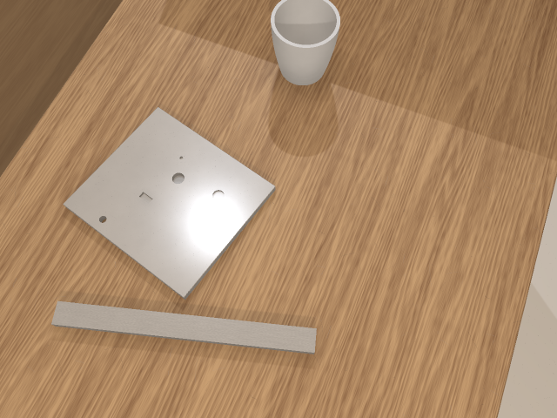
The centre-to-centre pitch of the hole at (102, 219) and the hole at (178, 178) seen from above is 10.0 cm.
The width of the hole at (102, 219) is 0.9 cm.
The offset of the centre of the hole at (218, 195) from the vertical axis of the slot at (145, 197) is 8.6 cm.
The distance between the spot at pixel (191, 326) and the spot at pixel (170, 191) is 16.6 cm.
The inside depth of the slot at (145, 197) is 0.4 cm.
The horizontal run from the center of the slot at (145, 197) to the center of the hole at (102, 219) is 5.5 cm.
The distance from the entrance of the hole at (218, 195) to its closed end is 0.3 cm.
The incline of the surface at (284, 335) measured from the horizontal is 0°.
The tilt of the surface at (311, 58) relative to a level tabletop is 86°.
